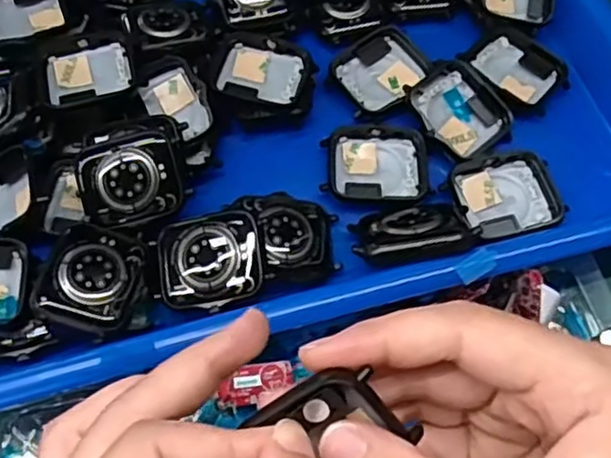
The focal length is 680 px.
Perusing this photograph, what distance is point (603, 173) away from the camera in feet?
1.006

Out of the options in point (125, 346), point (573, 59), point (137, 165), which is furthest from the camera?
point (573, 59)

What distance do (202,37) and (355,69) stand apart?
7.4 cm

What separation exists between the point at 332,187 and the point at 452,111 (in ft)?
0.232

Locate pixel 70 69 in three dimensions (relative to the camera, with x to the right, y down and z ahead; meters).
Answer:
(-0.104, -0.071, 0.293)

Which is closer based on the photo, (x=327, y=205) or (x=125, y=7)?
(x=327, y=205)

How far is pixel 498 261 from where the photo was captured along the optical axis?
259mm

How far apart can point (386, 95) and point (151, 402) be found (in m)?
0.189

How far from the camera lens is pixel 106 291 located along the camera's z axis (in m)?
0.247

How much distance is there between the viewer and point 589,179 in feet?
0.999

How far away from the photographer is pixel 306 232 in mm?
274

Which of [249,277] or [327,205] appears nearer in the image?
[249,277]

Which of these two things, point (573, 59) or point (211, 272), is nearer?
point (211, 272)

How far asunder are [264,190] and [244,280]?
0.054m

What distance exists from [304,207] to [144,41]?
0.108 m

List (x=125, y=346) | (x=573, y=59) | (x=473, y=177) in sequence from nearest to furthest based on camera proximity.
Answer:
(x=125, y=346) → (x=473, y=177) → (x=573, y=59)

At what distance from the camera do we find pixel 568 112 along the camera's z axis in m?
0.319

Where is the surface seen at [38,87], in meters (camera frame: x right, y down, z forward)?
(-0.115, -0.061, 0.284)

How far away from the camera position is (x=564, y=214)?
0.290 metres

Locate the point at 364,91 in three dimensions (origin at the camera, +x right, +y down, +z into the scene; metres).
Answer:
(0.028, -0.065, 0.317)

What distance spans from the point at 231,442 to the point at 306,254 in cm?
10.5

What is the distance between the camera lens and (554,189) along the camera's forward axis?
0.292 meters

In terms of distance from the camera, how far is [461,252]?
25.8 centimetres
